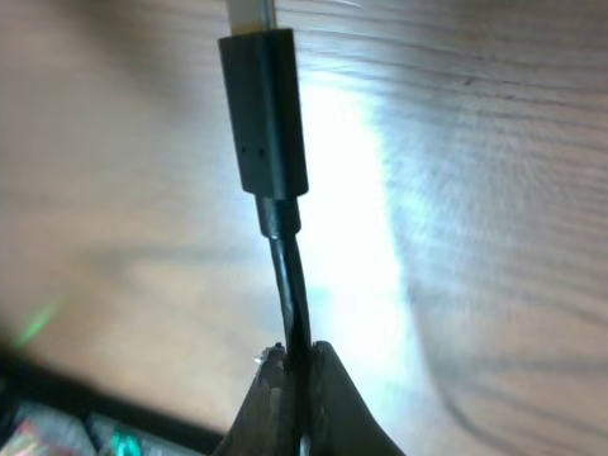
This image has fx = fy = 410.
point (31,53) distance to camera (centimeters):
16.4
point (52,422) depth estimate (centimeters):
33.4
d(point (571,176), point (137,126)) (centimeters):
16.4
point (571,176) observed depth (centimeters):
13.4
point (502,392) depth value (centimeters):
20.3
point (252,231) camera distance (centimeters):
18.8
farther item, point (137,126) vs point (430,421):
point (430,421)
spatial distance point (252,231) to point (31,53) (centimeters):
11.8
